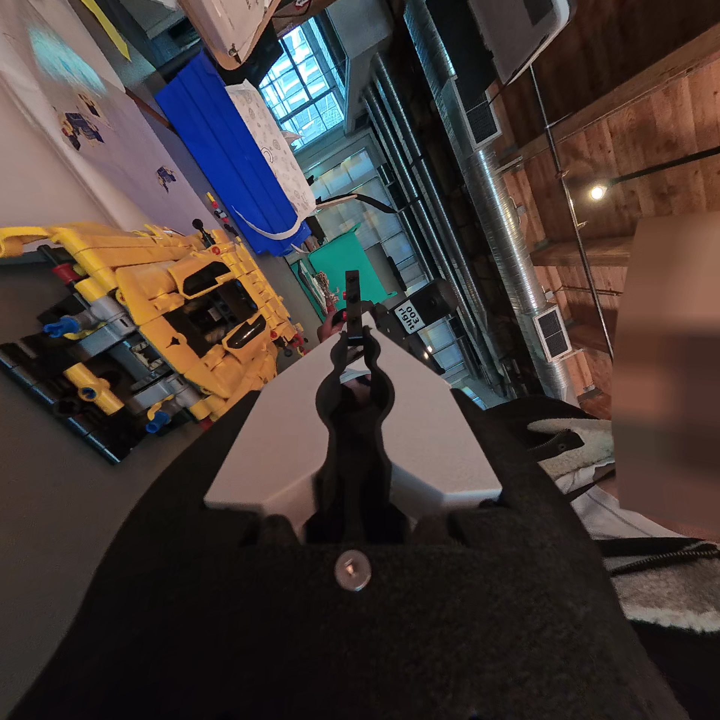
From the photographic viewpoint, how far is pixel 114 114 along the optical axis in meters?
0.301

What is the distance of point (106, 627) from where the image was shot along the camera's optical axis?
47 mm

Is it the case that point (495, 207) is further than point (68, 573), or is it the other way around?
point (495, 207)

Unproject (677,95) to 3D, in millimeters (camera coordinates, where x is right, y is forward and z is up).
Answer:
(2236, 2128, 1866)

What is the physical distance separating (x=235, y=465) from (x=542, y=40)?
0.870 metres

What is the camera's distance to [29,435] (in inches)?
4.24

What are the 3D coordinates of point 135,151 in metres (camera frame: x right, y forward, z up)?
(-0.224, 0.301, 0.208)

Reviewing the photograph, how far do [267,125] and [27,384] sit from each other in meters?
0.681

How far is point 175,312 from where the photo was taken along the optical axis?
14.1 cm

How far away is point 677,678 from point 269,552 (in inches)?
12.39

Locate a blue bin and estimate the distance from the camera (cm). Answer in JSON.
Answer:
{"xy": [230, 156], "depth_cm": 49.4}

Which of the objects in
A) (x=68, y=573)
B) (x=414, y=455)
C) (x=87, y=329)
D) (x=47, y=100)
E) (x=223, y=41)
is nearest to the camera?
(x=414, y=455)

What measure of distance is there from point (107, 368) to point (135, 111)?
396 mm

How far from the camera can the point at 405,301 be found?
15.37 inches

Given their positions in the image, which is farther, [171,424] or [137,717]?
[171,424]

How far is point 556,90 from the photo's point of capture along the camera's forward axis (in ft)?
9.404

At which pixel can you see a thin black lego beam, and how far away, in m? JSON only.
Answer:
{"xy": [352, 300], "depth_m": 0.162}

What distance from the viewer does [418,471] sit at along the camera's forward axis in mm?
70

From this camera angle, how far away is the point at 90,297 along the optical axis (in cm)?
11.9
